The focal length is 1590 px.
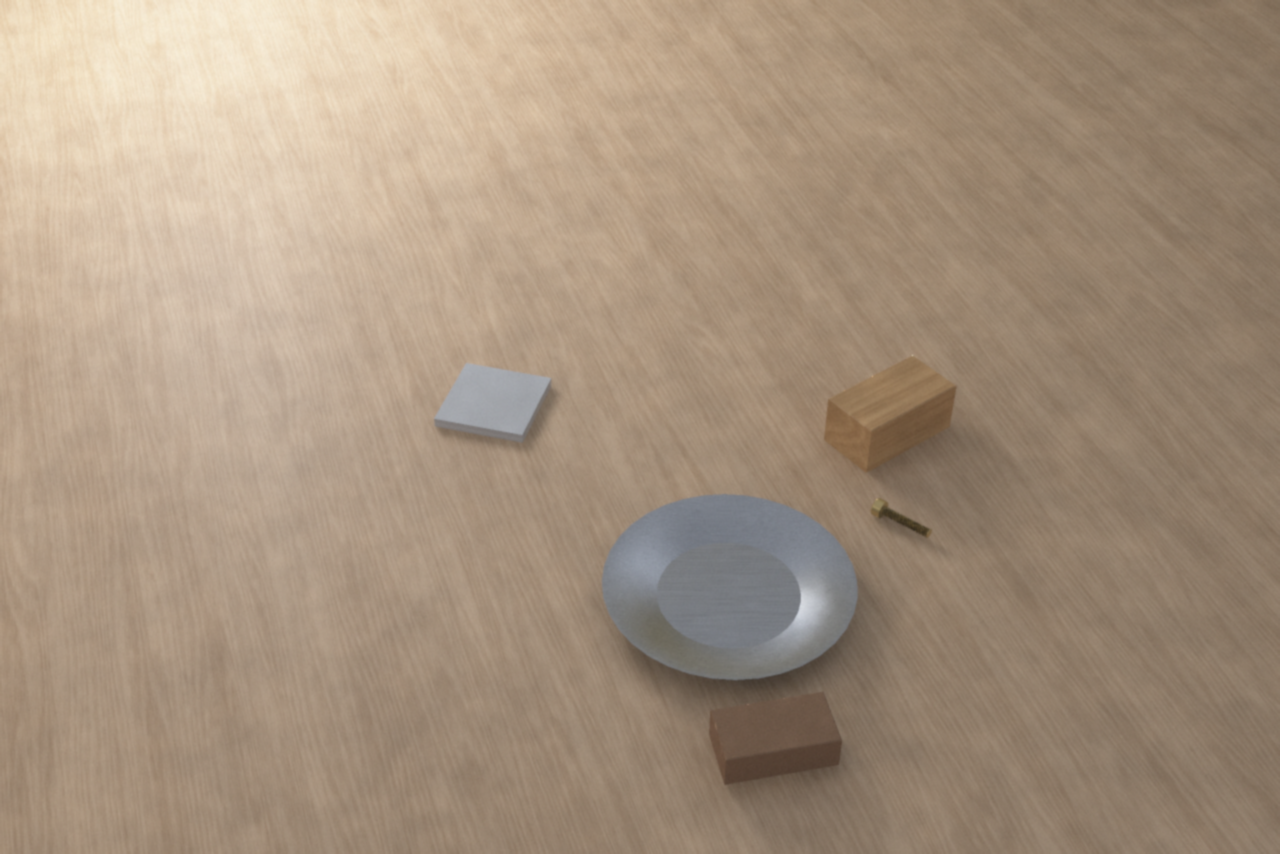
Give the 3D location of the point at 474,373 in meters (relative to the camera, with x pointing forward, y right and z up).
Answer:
(1.428, -0.149, 0.048)

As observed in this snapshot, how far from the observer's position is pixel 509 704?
1.15 metres

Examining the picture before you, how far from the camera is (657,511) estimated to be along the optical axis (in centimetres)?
127.9

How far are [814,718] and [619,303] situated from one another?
54.5 centimetres

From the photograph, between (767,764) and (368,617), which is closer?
(767,764)

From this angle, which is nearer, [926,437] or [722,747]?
[722,747]

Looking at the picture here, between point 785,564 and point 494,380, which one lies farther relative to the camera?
point 494,380

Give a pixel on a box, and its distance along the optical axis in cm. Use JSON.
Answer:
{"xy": [774, 738], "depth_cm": 109.3}

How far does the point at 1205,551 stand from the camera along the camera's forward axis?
1.27 meters

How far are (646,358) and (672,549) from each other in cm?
25.5

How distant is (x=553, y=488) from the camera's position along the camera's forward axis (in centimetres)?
132.6

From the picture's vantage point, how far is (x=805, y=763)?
1101mm

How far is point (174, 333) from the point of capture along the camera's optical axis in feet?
4.88

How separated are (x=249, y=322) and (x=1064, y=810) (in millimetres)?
858

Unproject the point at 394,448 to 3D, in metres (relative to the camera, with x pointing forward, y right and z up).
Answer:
(1.364, -0.211, -0.018)

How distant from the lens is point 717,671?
1.15 metres

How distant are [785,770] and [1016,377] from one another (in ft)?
1.65

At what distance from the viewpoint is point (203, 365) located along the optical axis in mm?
1451

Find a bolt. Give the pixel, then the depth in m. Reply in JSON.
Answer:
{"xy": [895, 516], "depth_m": 1.286}
